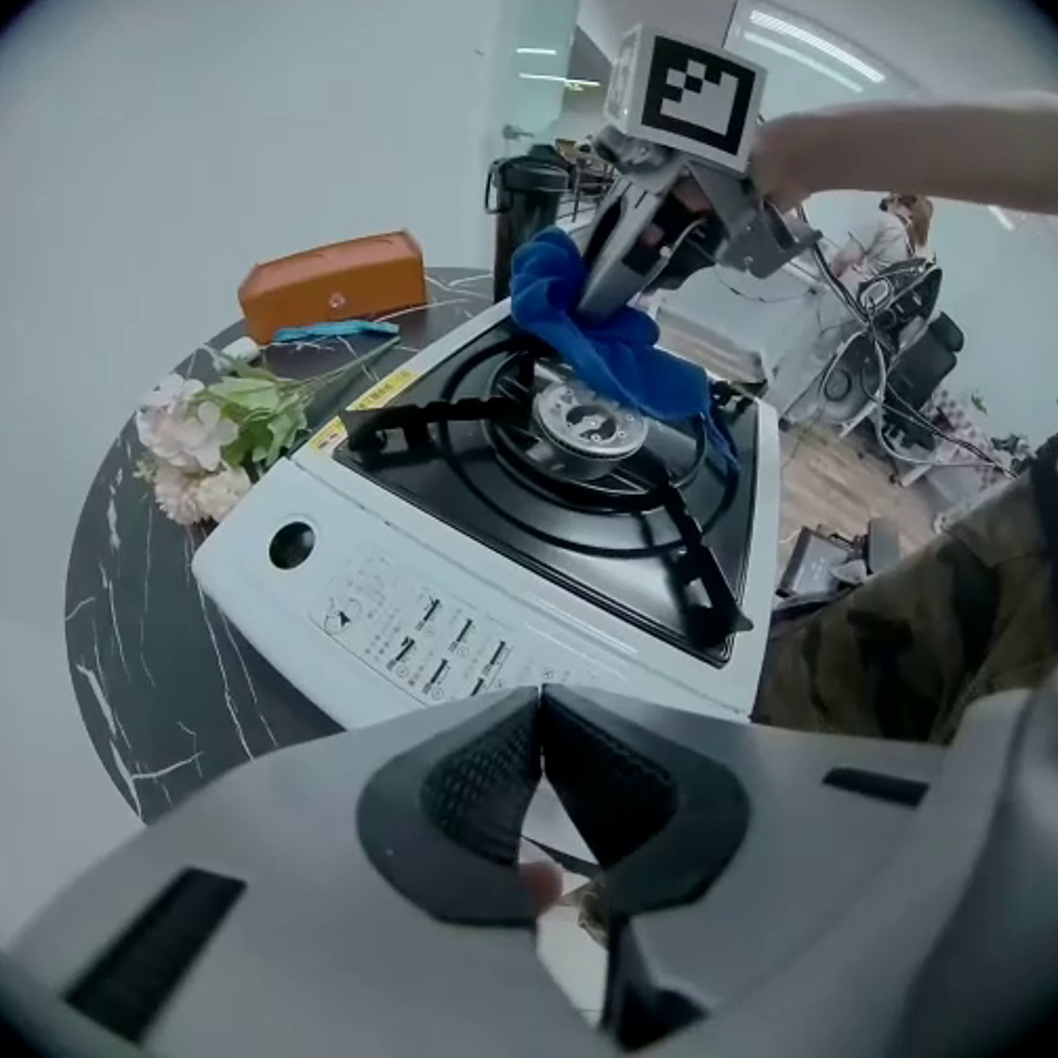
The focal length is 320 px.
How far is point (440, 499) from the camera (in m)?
0.140
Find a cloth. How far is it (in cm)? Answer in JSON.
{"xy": [602, 346], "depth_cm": 19.4}
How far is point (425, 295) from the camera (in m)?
0.383
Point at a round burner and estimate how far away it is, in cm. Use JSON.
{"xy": [581, 421], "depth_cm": 18.9}
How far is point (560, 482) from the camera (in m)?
0.148
